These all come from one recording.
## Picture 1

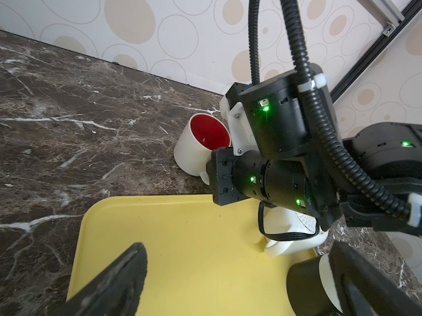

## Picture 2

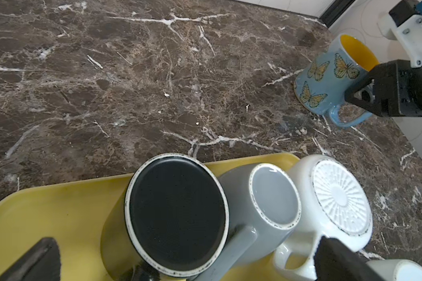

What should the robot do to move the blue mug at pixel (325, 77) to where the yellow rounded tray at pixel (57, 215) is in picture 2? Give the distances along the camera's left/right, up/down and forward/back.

left: 0.342 m; down: 0.133 m; back: 0.201 m

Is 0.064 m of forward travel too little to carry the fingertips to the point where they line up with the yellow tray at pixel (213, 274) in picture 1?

yes

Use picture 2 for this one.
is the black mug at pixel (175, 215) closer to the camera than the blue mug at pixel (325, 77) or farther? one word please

closer

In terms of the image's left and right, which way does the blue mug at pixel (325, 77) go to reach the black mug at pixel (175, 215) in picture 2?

left

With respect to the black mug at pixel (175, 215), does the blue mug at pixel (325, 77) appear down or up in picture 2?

up

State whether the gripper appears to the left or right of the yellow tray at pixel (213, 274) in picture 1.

right

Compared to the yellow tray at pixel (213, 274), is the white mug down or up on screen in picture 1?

up

